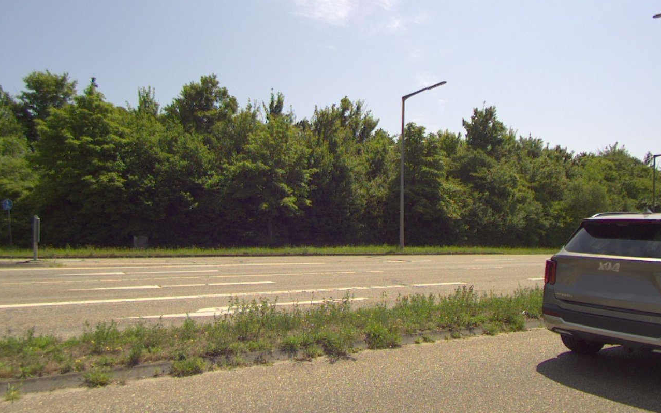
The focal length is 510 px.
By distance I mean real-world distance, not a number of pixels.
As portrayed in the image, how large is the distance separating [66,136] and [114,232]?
570 centimetres

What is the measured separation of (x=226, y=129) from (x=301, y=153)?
5119mm

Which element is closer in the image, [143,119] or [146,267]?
[146,267]

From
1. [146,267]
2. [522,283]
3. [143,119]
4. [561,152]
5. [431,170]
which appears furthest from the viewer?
[561,152]

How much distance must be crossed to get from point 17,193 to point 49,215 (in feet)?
7.06

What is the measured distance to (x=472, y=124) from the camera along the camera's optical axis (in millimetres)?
47783

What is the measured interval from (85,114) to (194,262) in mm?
15494

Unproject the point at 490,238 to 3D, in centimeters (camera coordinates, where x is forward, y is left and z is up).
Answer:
(3960, -1202, -238)

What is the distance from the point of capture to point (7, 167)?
3032 centimetres

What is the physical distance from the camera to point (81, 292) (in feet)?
32.4

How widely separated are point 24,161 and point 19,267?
2223cm

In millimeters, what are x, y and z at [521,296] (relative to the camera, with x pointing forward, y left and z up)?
(5231, -1896, -866)

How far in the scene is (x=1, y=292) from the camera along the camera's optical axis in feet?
31.2

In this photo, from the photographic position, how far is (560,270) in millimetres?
5122

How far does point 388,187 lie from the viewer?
34986 mm

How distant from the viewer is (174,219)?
1165 inches

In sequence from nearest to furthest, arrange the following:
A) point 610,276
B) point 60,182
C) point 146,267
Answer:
1. point 610,276
2. point 146,267
3. point 60,182

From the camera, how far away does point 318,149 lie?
105ft

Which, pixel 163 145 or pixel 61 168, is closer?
pixel 61 168

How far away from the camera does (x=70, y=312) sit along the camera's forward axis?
772 cm

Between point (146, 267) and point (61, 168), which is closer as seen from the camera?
point (146, 267)

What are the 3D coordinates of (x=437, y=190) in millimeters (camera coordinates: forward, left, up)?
(34058, -6968, 1012)

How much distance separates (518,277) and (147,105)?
34295 millimetres
